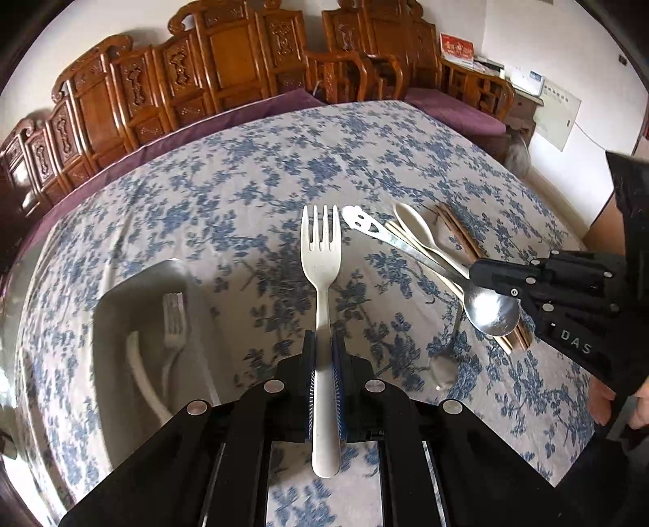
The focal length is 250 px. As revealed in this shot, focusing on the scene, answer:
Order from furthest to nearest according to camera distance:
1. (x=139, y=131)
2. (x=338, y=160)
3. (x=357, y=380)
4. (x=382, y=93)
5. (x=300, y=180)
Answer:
(x=139, y=131) → (x=382, y=93) → (x=338, y=160) → (x=300, y=180) → (x=357, y=380)

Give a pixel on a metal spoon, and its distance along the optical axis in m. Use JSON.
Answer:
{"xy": [489, 308], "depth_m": 0.153}

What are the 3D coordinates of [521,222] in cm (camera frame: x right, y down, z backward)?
(29.5, -8.1, -28.2)

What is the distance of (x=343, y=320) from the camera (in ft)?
0.713

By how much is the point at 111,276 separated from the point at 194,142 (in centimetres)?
36.3

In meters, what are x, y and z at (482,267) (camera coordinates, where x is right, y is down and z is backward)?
(0.111, -0.006, -0.150)

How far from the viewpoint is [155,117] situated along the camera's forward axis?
77.0 cm

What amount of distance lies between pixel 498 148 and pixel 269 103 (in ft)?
3.522

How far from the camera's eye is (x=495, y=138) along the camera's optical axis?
80.2 centimetres

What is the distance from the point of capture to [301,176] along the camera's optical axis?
0.340 meters

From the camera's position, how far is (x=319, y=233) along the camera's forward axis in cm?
18.4

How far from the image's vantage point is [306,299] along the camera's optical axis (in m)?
0.230

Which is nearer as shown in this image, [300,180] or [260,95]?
[300,180]

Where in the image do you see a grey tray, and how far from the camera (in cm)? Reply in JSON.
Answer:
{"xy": [122, 324], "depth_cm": 19.7}

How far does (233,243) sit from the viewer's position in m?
0.273

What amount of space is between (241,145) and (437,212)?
14.56 inches

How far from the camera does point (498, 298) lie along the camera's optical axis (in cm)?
14.7

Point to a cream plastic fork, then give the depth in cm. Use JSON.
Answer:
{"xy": [321, 259], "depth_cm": 17.0}

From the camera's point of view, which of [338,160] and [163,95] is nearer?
[338,160]

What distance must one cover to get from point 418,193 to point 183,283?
30.7cm
